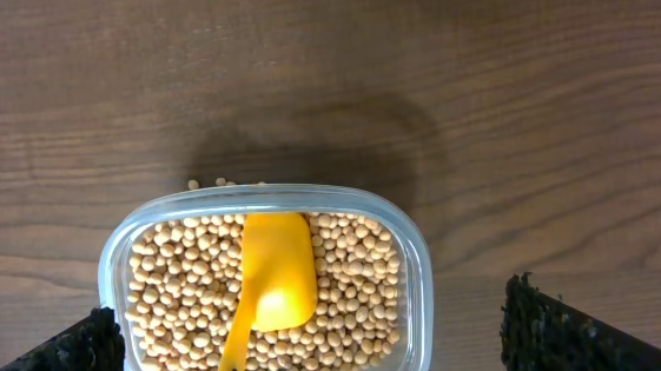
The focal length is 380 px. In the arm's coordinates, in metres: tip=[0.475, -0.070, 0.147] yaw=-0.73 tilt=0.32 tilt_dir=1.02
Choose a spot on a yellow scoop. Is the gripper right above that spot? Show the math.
Yellow scoop: pixel (279, 279)
Going straight down, the gripper lands at: (310, 240)
Gap right in the image: about -0.014 m
Gap up in the image: about -0.015 m
Image right, in the arm's axes = (cos(yaw), sin(yaw)) = (cos(-0.73), sin(-0.73)) = (0.745, -0.667)
Image up, in the arm's axes = (-sin(yaw), cos(yaw)) = (0.667, 0.745)
Move = gap right * image right + gap up * image up = -0.014 * (0.745, -0.667) + (-0.015) * (0.667, 0.745) = (-0.020, -0.002) m
Target = tip + move = (0.475, -0.070) + (-0.020, -0.002) = (0.455, -0.072) m
Length of the move = sqrt((-0.020)^2 + (-0.002)^2) = 0.02010 m
Lined up (within 0.02 m)? 0.02010 >= 0.02, so no
